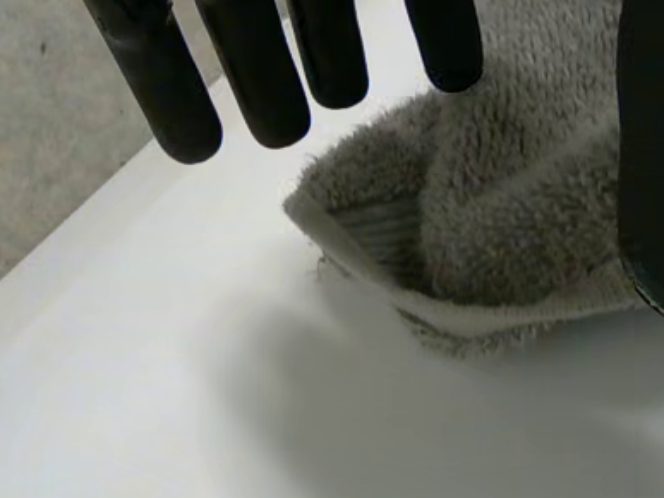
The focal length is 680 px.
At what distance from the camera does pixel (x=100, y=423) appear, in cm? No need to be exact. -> 24 cm
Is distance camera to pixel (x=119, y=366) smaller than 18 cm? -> no
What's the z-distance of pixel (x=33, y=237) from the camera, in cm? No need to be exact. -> 53 cm
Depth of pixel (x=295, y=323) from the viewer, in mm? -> 201 mm
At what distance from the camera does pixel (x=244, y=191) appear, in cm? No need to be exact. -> 32 cm
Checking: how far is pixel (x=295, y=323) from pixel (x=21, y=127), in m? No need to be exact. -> 0.40 m
